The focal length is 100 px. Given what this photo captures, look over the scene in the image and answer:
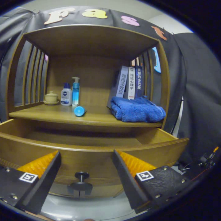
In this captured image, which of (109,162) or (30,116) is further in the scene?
(30,116)

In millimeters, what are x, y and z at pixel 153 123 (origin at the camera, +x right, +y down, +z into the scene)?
(148, 47, 321)

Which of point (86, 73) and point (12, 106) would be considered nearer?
point (12, 106)

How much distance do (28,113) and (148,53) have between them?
58.6 cm

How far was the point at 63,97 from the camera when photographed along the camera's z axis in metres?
0.499

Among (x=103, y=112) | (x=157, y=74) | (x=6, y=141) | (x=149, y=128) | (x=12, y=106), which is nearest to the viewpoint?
(x=6, y=141)

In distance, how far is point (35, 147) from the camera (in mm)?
120

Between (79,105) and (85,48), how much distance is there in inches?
15.25

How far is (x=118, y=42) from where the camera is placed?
1.205 feet

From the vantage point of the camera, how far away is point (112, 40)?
0.359 m

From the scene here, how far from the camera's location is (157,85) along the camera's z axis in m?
0.726

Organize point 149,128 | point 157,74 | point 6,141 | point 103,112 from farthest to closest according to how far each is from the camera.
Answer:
1. point 157,74
2. point 103,112
3. point 149,128
4. point 6,141

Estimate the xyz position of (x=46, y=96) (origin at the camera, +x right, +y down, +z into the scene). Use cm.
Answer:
(-33.1, -9.5, 45.3)

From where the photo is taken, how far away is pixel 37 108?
350 mm

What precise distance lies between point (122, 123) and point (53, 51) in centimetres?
58.9

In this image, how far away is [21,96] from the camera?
0.478 metres

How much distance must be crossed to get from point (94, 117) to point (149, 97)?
265 millimetres

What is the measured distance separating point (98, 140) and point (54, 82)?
49.1 cm

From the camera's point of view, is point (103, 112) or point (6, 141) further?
point (103, 112)

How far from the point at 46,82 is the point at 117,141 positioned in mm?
570

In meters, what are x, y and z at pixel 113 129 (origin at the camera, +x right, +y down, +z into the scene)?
(0.016, 0.105, 0.479)

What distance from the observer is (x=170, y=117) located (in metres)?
0.868

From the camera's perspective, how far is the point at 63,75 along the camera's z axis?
1.811 feet
